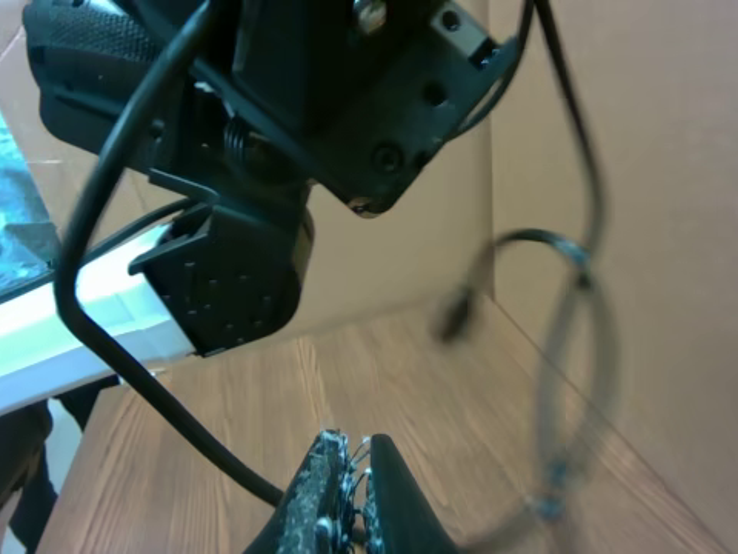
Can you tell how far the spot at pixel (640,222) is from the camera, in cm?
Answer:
About 55.2 cm
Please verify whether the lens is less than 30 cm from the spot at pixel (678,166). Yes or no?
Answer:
No
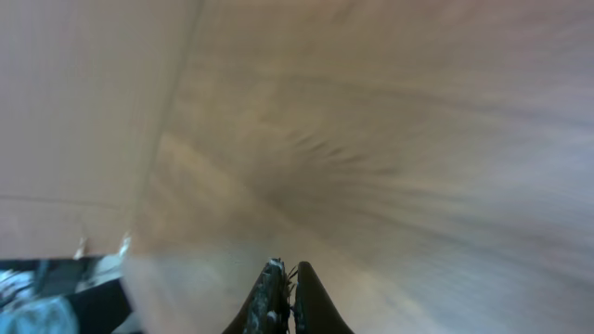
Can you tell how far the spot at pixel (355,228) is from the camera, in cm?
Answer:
About 36.5 cm
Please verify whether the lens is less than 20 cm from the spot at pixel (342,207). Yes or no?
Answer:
No
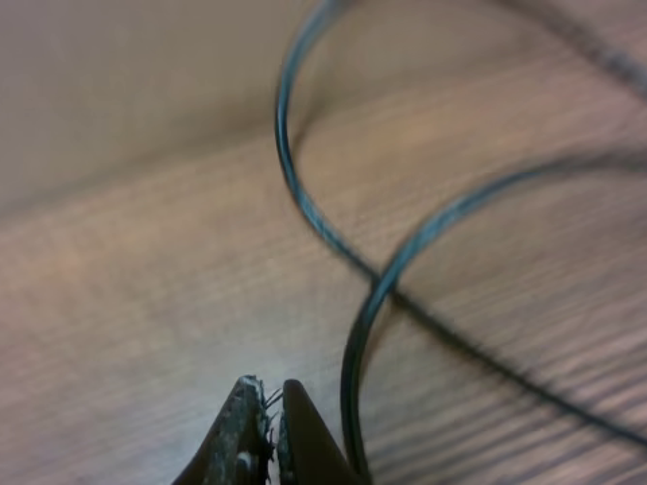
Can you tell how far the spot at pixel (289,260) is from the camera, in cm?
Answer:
About 17.7 cm
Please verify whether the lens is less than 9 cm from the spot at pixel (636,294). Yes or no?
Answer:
No
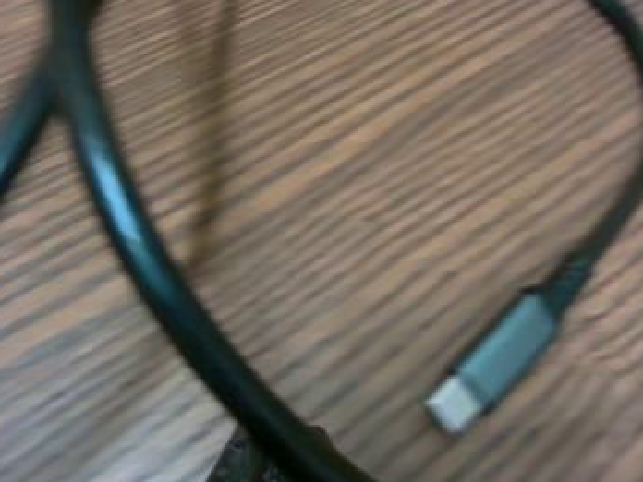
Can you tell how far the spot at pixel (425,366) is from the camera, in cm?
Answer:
About 11.7 cm
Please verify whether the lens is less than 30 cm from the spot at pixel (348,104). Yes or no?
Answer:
Yes
